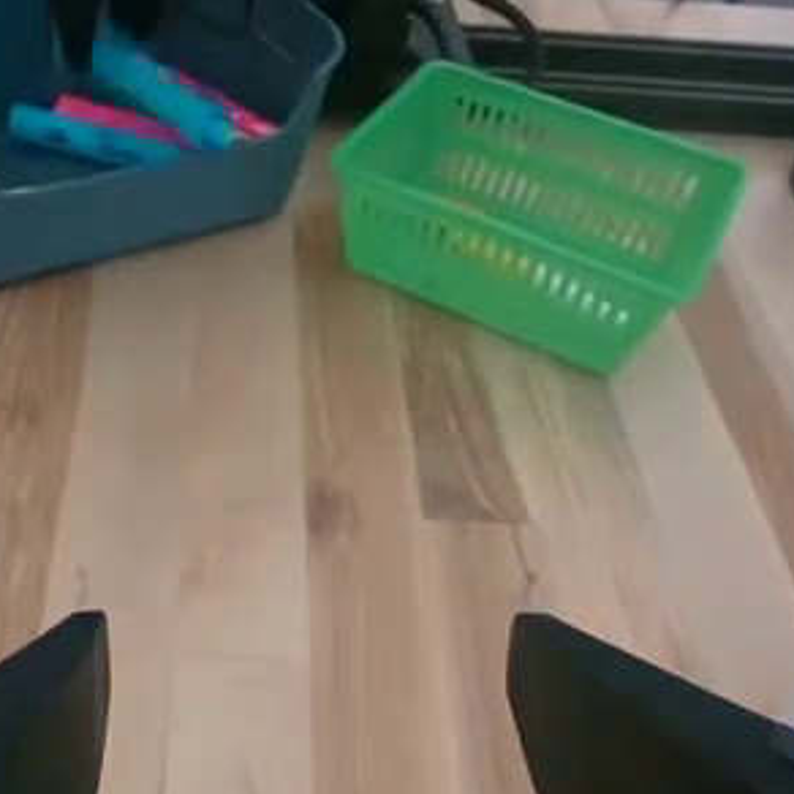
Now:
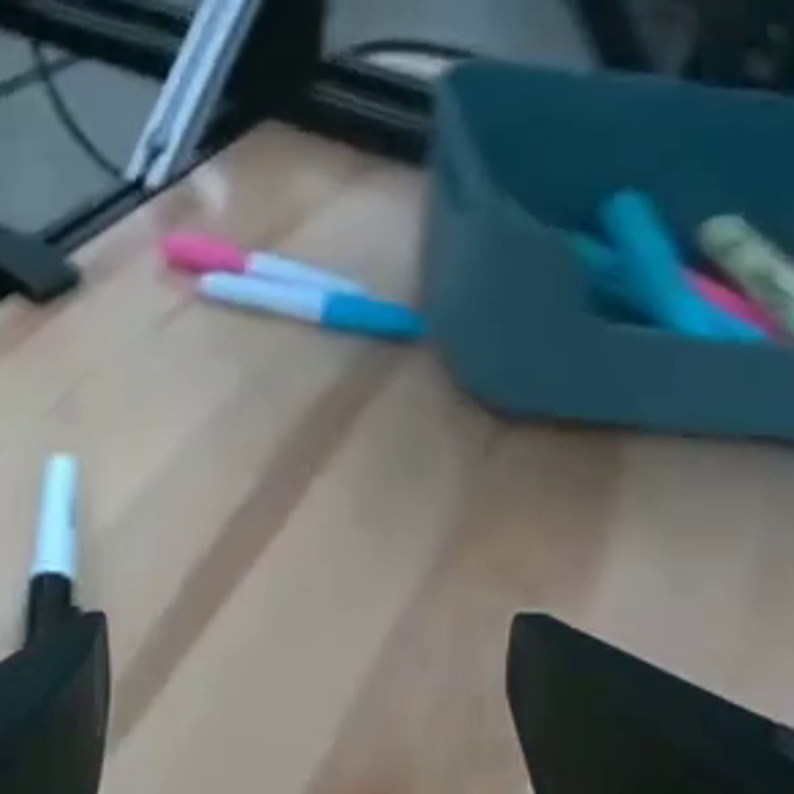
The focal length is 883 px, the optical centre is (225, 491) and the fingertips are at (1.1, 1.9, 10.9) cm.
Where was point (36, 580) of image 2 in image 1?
out of view
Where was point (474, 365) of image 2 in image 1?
out of view
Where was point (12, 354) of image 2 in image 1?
out of view
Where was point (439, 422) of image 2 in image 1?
out of view
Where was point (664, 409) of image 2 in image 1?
[101, 243]
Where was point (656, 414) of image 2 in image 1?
[96, 249]
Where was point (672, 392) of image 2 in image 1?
[98, 226]
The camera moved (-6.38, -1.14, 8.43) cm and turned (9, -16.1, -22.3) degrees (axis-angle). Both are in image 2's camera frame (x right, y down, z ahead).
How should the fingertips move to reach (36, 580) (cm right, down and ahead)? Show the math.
In image 1: out of view, so can't triangulate
Depth by eye ~ 23.2 cm
Right of the camera = (x - centre x) * depth / focal length = (36 - 225) * 23.2 / 883 = -5.0 cm
Down from the camera = (y - centre y) * depth / focal length = (580 - 491) * 23.2 / 883 = 2.3 cm
Offset = (right, down, depth) - fingertips = (-5.0, 2.3, 23.2) - (1.1, 1.9, 10.9) = (-6.1, 0.4, 12.3) cm
If I closed now, would that point be between the fingertips? no
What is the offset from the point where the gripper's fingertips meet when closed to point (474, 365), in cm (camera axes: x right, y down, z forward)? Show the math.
In image 1: out of view, so can't triangulate
Depth by eye ~ 30.8 cm
Right of the camera = (x - centre x) * depth / focal length = (474 - 225) * 30.8 / 883 = 8.7 cm
Down from the camera = (y - centre y) * depth / focal length = (365 - 491) * 30.8 / 883 = -4.4 cm
Offset = (right, down, depth) - fingertips = (8.7, -4.4, 30.8) - (1.1, 1.9, 10.9) = (7.6, -6.3, 19.9) cm
If I closed now, would that point be between the fingertips? no
